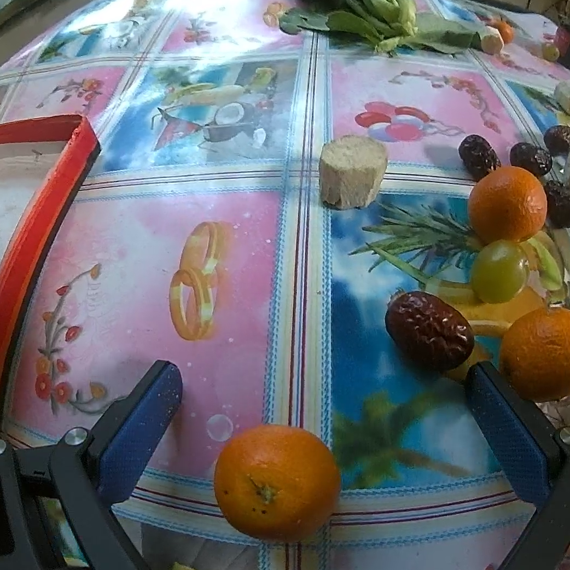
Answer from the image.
(1) Straight-line distance, the brown date at (429,332) to the orange at (277,475)? Use a full sentence.
Solution: In the real scene, the brown date at (429,332) and the orange at (277,475) are separated by 5.8 centimetres, point to point.
(2) From where this photo was taken, how far away is the orange at (277,475)? Use a full sentence.
Solution: The orange at (277,475) has a depth from the camera of 6.5 centimetres.
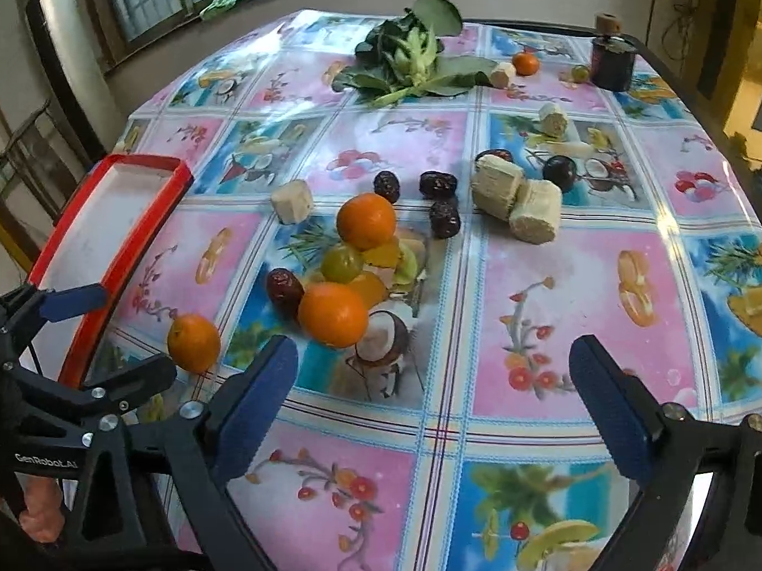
(3) From where this photo was taken, how far away is the orange at (366,218)? Use a full sentence.
Solution: The orange at (366,218) has a depth from the camera of 18.3 centimetres.
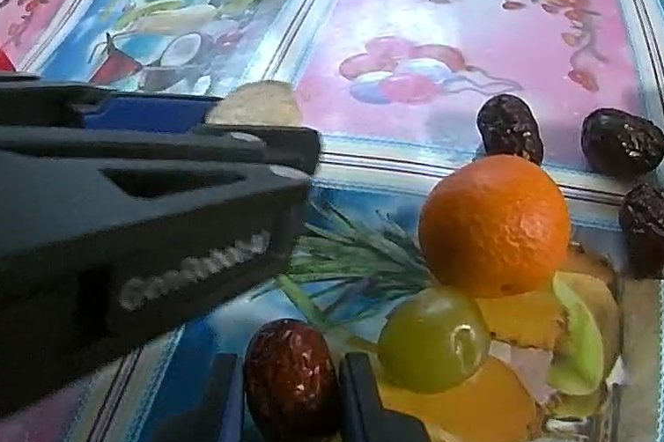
(4) From where this photo was taken, how far away is the orange at (496,225)? Use a full sentence.
Solution: The orange at (496,225) has a depth from the camera of 10.3 centimetres.
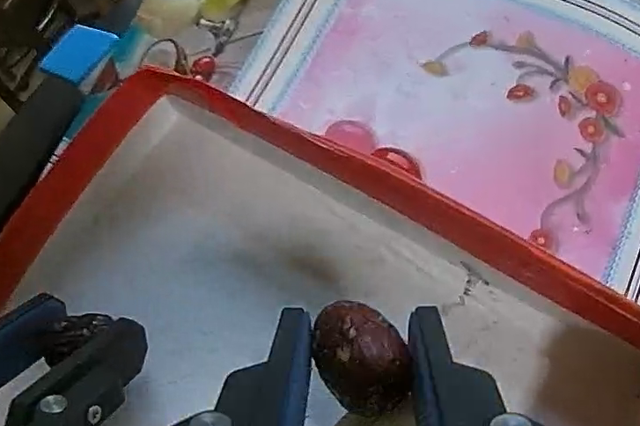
(5) From where this photo was taken, how far away is the glossy dark fruit at (359,350)? Use a full sentence.
Solution: The glossy dark fruit at (359,350) has a depth from the camera of 10.7 centimetres.
